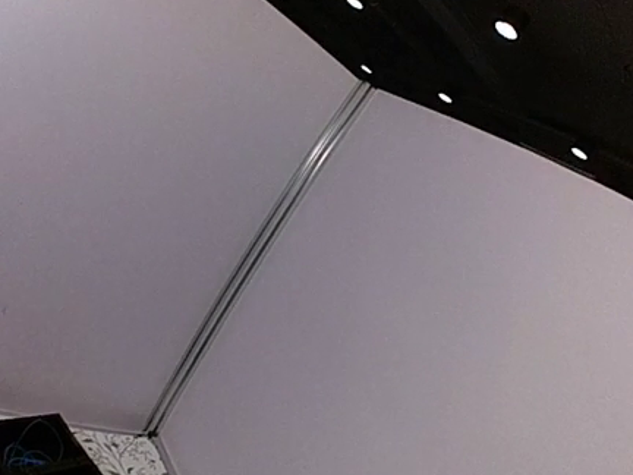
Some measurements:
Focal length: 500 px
1. i need the depth for pixel (x=91, y=110)
30.5 inches
2. For this image, determine the depth of pixel (x=82, y=154).
31.4 inches
3. is pixel (x=449, y=365) more distant from the lens than pixel (x=88, y=376)
no
